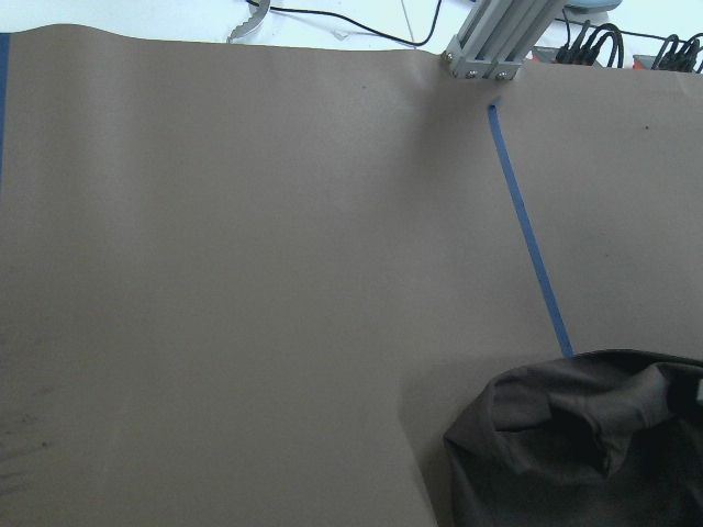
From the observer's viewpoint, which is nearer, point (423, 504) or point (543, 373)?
point (423, 504)

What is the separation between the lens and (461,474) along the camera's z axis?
0.343 m

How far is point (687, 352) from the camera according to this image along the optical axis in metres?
0.432

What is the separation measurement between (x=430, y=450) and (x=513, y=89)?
348 mm

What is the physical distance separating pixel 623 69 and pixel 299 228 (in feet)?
1.371

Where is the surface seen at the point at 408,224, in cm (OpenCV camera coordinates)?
(4.5, -3.3, 40.8)

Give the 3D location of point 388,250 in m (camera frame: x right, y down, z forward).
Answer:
(0.028, -0.012, 0.394)

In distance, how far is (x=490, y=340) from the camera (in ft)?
1.271

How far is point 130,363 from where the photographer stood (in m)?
0.316

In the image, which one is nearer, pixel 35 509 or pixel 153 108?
pixel 35 509

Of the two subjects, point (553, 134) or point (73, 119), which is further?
point (553, 134)

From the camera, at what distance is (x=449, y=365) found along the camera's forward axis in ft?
1.218

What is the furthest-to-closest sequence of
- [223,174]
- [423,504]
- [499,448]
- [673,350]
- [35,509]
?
1. [673,350]
2. [223,174]
3. [499,448]
4. [423,504]
5. [35,509]

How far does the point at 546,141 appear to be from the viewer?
0.481 meters

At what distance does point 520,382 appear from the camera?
380 mm

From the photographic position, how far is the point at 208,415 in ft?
1.040

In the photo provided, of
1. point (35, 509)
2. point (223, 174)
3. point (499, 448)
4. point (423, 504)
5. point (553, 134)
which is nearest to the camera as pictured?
point (35, 509)

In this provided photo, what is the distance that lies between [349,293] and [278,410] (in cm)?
9.6

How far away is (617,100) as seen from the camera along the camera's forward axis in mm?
531

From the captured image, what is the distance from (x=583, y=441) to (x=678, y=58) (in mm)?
566

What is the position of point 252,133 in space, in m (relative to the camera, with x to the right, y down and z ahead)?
(-0.078, -0.104, 0.401)

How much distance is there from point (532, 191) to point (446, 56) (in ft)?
0.491

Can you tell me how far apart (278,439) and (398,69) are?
333 mm
